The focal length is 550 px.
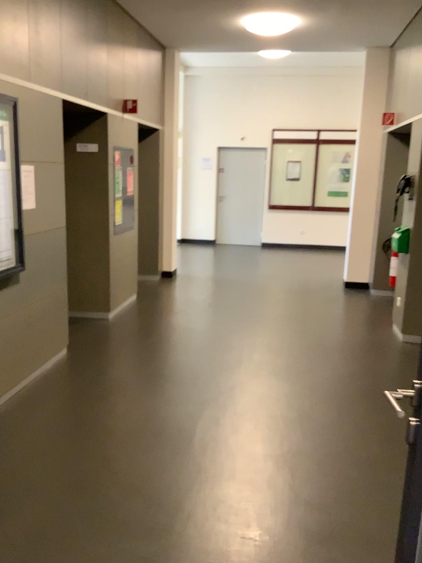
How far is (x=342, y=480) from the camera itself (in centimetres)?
291

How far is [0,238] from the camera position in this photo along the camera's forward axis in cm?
344

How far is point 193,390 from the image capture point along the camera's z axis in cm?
400

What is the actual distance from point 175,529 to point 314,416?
57.7 inches

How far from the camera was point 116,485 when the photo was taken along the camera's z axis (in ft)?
9.09

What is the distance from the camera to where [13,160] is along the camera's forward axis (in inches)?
138

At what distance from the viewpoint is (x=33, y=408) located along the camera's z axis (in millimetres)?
3626

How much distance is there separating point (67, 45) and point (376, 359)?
3.55m

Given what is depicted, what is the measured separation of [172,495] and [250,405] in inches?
46.3

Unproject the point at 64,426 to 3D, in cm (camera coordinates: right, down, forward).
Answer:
(-90, 89, 339)

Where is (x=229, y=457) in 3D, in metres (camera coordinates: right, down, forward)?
(0.10, 0.98, 3.09)

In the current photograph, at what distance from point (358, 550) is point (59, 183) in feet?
11.1

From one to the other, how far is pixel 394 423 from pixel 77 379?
7.41 ft

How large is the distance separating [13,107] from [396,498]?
125 inches

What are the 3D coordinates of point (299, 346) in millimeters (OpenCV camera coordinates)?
(778, 574, 4909)

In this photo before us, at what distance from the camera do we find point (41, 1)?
152 inches

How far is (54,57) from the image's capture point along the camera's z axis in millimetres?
4154

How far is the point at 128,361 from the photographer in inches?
177
